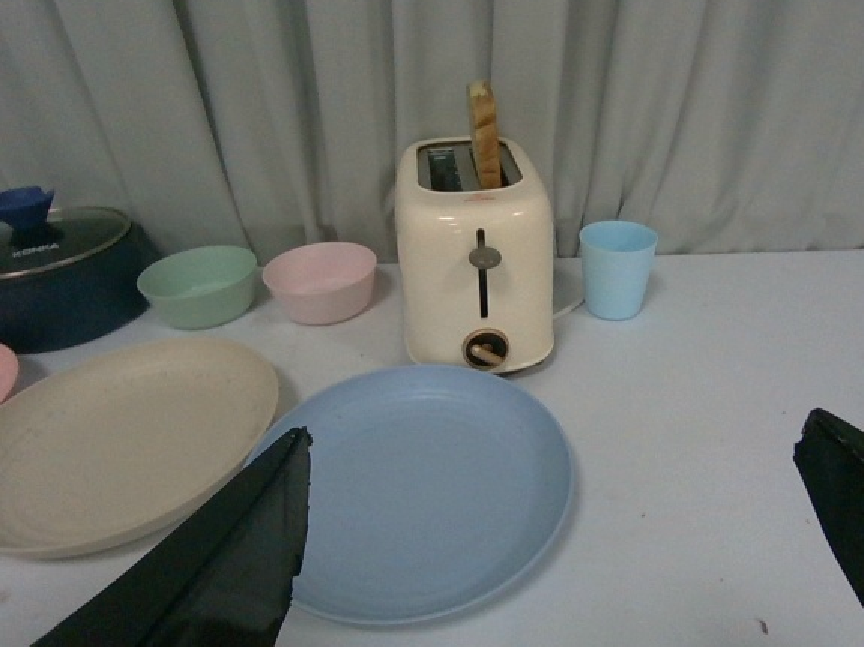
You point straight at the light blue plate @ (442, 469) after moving 38mm to the left and 261mm down.
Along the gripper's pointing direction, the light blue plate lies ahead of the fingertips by 242mm.
